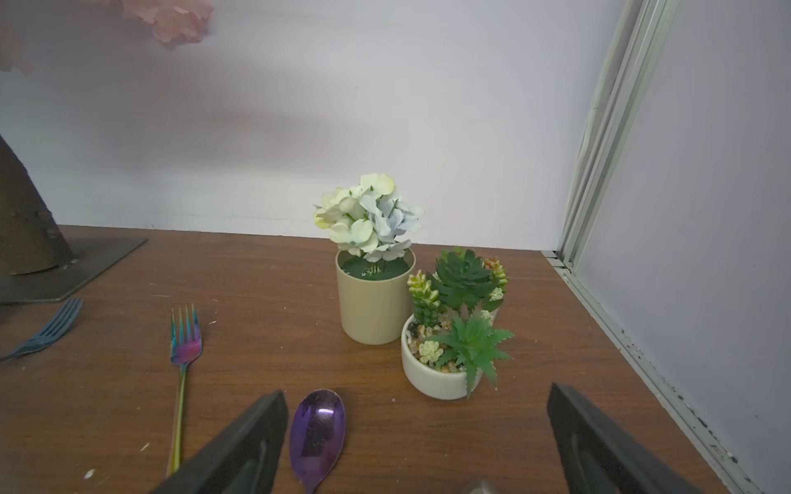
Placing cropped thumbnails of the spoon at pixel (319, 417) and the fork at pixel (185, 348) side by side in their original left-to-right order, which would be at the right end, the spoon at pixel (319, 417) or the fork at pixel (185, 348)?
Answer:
the spoon
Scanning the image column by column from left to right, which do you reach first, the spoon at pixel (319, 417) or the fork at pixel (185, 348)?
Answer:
the fork
